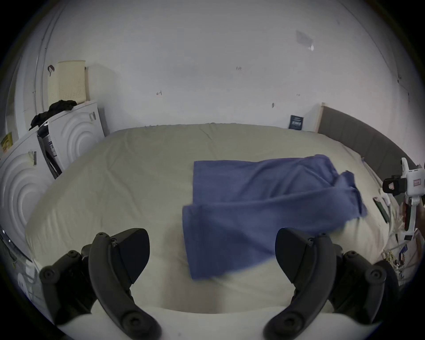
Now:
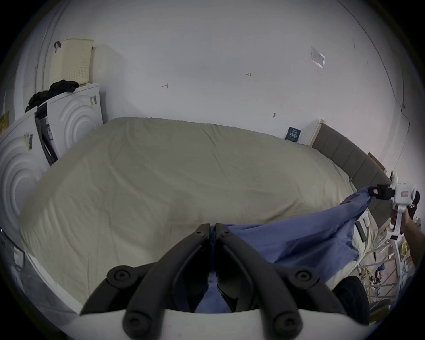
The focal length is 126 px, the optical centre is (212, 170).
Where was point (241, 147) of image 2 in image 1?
[241, 140]
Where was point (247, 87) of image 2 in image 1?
[240, 81]
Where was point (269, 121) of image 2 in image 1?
[269, 112]
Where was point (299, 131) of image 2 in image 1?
[301, 118]
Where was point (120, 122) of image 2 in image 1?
[120, 134]
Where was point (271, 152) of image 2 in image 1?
[273, 141]
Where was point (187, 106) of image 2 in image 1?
[183, 110]
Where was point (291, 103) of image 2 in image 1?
[288, 91]
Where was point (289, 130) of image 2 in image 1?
[291, 119]
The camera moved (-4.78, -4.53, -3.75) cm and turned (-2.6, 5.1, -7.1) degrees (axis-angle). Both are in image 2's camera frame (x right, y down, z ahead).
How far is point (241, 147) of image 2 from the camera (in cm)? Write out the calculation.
Match in image 1: (241, 140)
Lens distortion: small
Without the rotation = (241, 140) rotated by (2.6, -5.1, 7.1) degrees = (233, 138)
Shift in y = 138 - 147 = -9 px, too small to triangulate
Depth by eye ~ 68.3 cm
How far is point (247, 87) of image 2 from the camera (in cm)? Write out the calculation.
Match in image 1: (240, 81)
Lens distortion: too large to triangulate
Depth by eye ~ 86.1 cm
